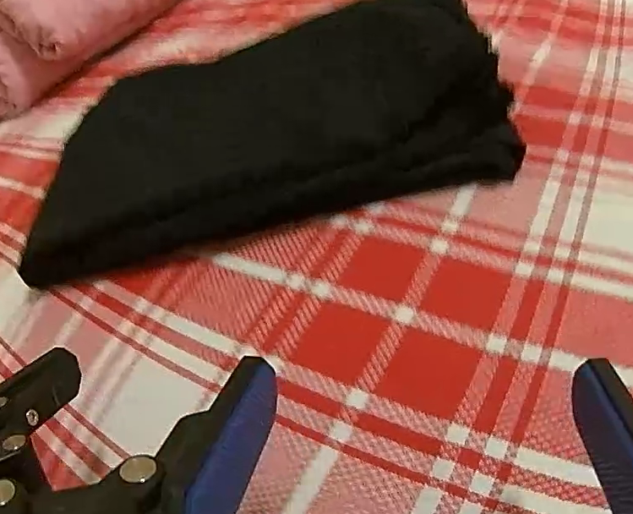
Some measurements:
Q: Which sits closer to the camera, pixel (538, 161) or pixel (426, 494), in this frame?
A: pixel (426, 494)
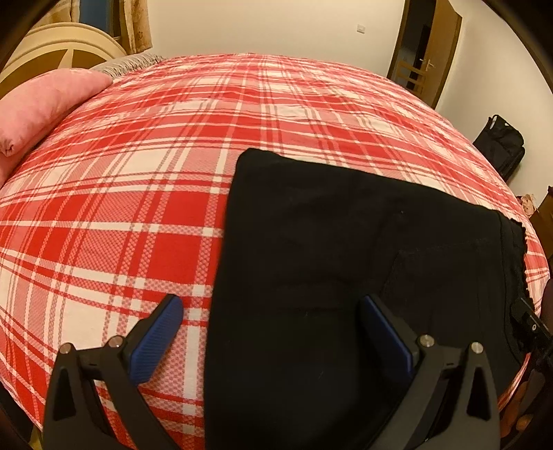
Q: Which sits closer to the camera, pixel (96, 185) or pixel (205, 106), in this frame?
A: pixel (96, 185)
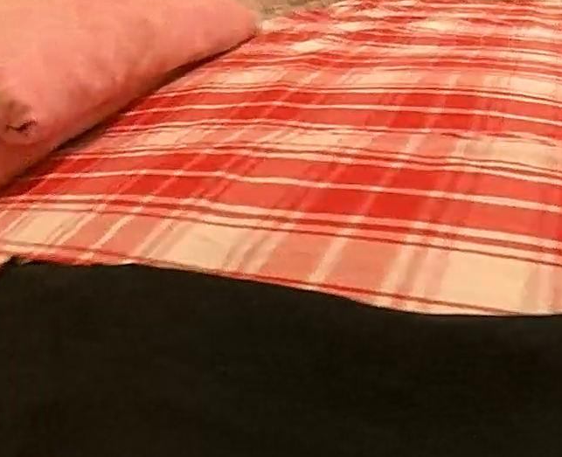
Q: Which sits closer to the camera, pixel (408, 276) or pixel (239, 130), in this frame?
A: pixel (408, 276)
